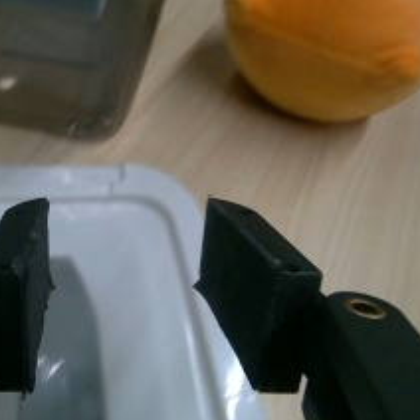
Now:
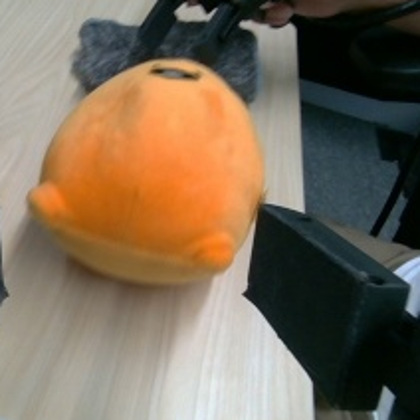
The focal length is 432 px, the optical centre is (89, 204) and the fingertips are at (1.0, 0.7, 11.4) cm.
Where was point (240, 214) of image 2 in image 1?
out of view
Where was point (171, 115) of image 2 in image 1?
out of view
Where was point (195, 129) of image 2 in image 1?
out of view
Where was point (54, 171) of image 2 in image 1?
out of view
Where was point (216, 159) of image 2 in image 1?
out of view
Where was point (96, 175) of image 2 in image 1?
out of view
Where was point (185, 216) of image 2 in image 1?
[388, 22]
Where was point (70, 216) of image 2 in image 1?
[268, 12]
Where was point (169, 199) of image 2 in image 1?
[378, 0]
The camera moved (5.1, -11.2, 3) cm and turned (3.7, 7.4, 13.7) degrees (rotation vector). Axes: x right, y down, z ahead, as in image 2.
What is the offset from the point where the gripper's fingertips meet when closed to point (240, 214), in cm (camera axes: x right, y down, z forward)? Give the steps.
In image 1: out of view, so can't triangulate
Depth ≈ 21.8 cm
Right of the camera = (x − centre x) × depth ÷ focal length = (240 − 89) × 21.8 ÷ 432 = 7.6 cm
Down from the camera = (y − centre y) × depth ÷ focal length = (214 − 204) × 21.8 ÷ 432 = 0.5 cm
From the fingertips = (right, down, depth) − fingertips = (7.6, 0.5, 21.8) − (1.0, 0.7, 11.4) = (6.6, -0.2, 10.4) cm
Between the fingers? no
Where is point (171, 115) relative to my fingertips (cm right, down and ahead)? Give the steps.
In image 1: out of view, so can't triangulate
Depth ≈ 21.6 cm
Right of the camera = (x − centre x) × depth ÷ focal length = (171 − 89) × 21.6 ÷ 432 = 4.1 cm
Down from the camera = (y − centre y) × depth ÷ focal length = (115 − 204) × 21.6 ÷ 432 = -4.5 cm
From the fingertips = (right, down, depth) − fingertips = (4.1, -4.5, 21.6) − (1.0, 0.7, 11.4) = (3.1, -5.2, 10.2) cm
Between the fingers? no
